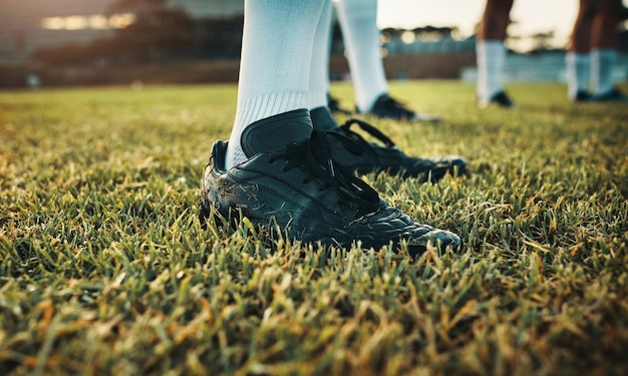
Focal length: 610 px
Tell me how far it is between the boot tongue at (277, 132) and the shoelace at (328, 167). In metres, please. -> about 0.073 meters
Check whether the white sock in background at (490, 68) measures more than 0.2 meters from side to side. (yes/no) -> no
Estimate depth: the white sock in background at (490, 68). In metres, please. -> about 2.393 meters
